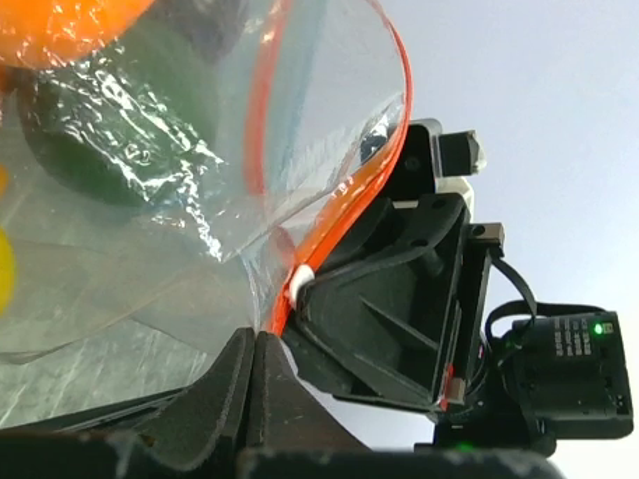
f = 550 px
how far between the point at [622, 161] and the point at [343, 411]
[m]

0.51 metres

How far is the point at [111, 402] from me, looking through this camera, in m?

0.43 metres

Need depth of the point at [622, 161] from the camera. [m]

0.77 metres

What is the distance between the camera and the point at [516, 97], in m?

0.81 metres

